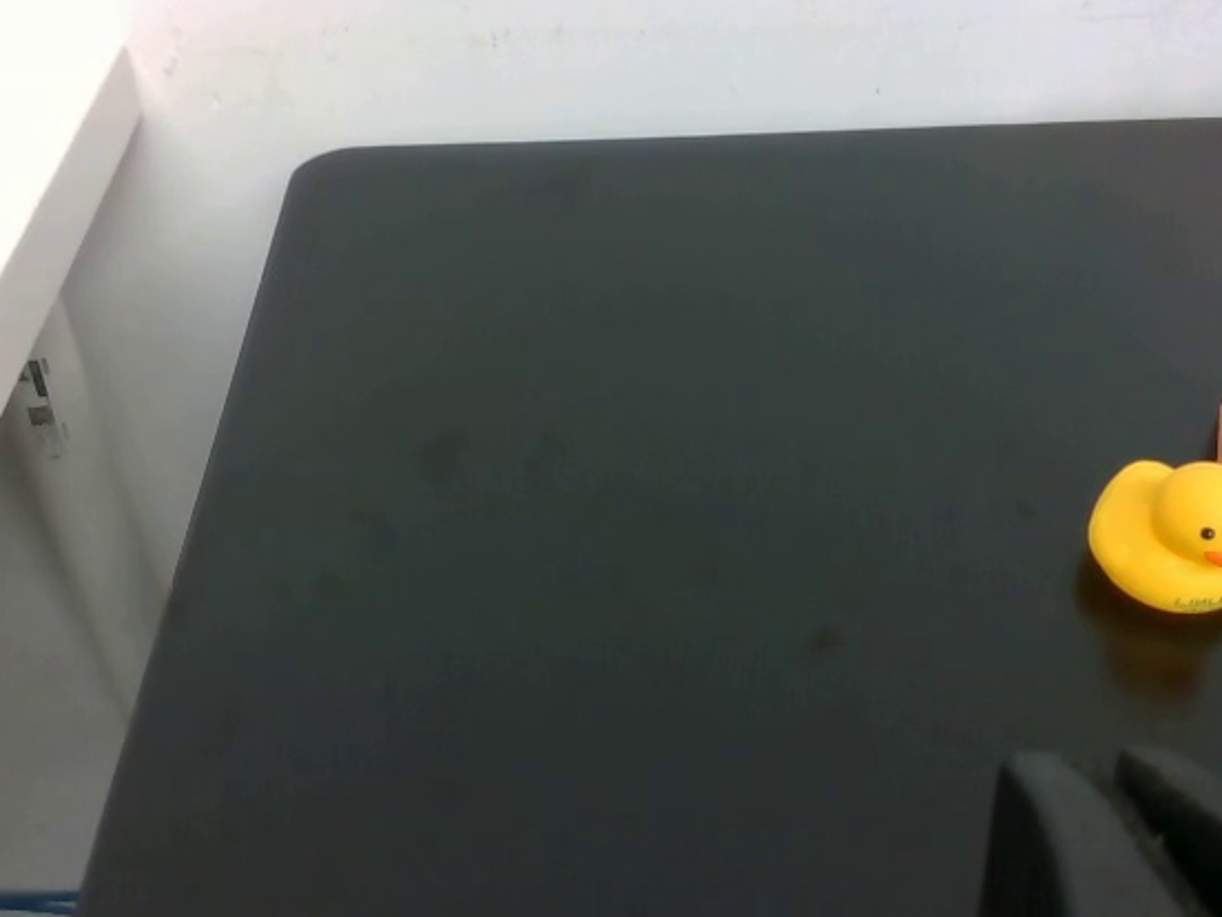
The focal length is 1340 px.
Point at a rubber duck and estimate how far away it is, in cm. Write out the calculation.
Location: (1176, 537)
Edges: (1175, 468), (1175, 610)
Size in pixels = 610 − 468 = 142 px
Actual size ≈ 4.5 cm
Depth = focal length × actual size / size in pixels = 1340 × 4.5 / 142 = 42.5 cm
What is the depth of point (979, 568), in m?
0.450
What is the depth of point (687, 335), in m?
0.557
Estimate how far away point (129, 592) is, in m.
0.831
